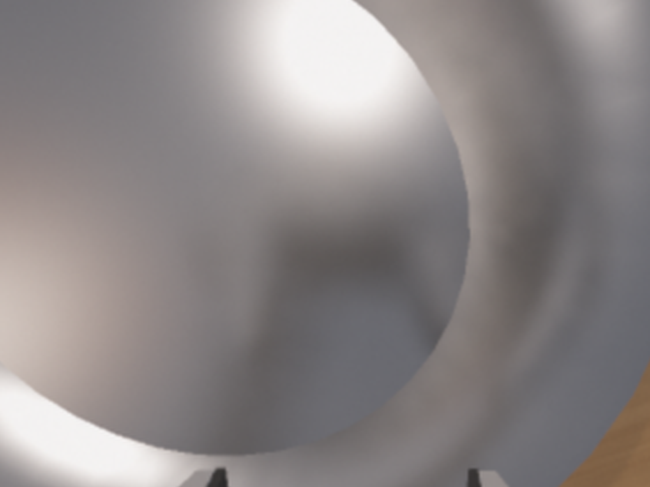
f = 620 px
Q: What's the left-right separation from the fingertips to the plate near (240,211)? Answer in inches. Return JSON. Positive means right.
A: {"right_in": -0.8}
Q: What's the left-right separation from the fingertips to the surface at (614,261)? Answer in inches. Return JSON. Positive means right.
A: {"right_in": 2.0}
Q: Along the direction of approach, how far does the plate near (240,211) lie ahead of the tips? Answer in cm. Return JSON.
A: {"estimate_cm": 2.4}
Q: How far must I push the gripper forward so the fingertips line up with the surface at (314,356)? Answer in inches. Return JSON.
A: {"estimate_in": 1.0}
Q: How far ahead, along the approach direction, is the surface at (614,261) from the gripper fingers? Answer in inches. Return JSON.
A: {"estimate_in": 0.8}
